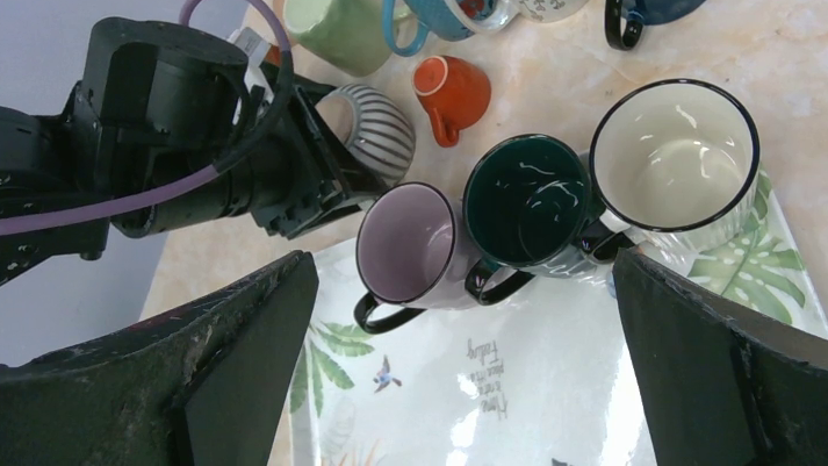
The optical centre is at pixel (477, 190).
State the position of the orange cup relative to the fingertips of the gripper as x, y, z values in centimetres, with the camera axes being x right, y down, z forward. (-1.9, -11.1, 28.3)
Suppose the fingertips of the gripper sit at the origin. Along the camera axes, x right, y down, z forward, where is the handle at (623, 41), in centimetres? (11.5, -13.4, 23.2)
